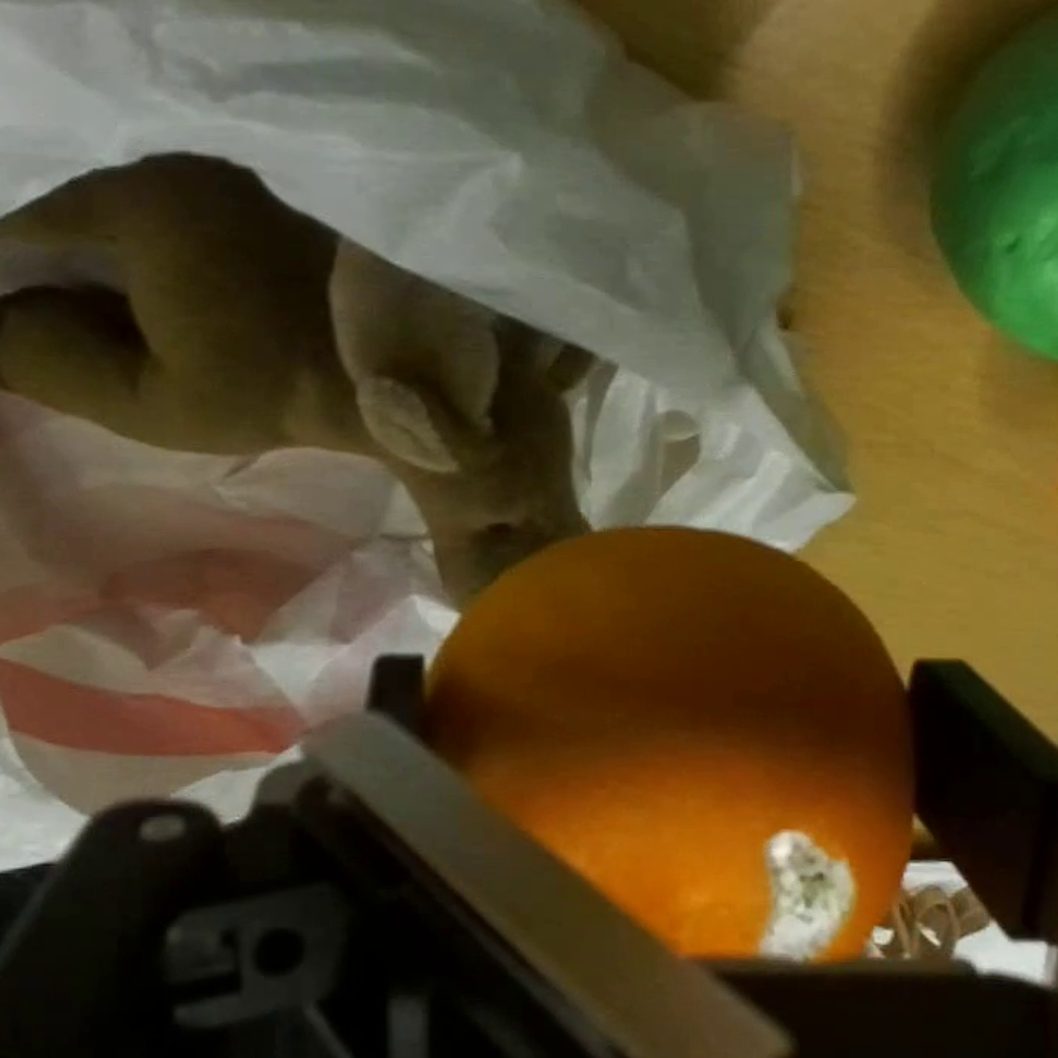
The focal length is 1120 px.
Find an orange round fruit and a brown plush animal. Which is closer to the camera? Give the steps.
Orange round fruit: pixel (665, 691), depth: about 13.5 cm
Brown plush animal: pixel (266, 340), depth: about 28.0 cm
Depths: 13.5 < 28.0
Answer: orange round fruit
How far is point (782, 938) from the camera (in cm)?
13.6
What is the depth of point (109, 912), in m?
0.09
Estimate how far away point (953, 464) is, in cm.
37.5
